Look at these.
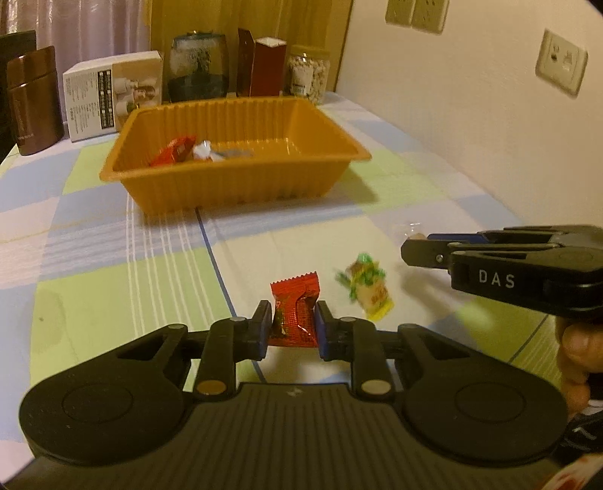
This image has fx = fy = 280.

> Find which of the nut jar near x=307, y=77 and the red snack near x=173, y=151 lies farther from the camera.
The nut jar.
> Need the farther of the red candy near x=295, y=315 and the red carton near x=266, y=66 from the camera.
The red carton.
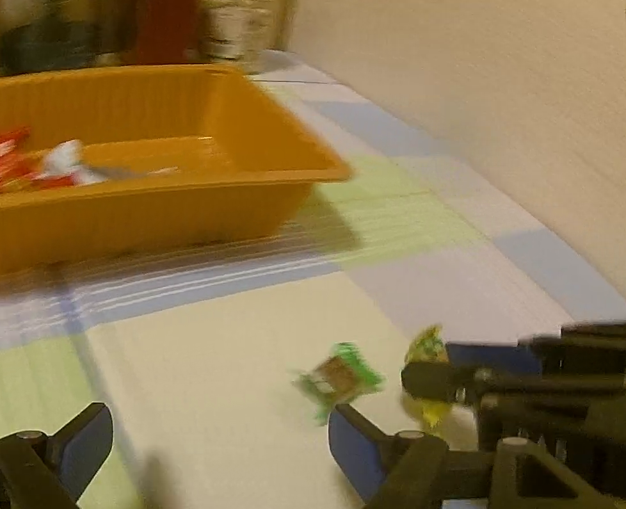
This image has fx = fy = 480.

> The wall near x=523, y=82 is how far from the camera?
481mm.
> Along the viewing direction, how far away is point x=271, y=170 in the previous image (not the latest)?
268mm.
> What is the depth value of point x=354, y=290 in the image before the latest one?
223mm.
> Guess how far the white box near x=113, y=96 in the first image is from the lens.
366mm.
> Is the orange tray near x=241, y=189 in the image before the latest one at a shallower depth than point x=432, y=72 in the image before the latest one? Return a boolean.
True
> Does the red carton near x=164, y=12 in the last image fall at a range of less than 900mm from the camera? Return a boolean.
True
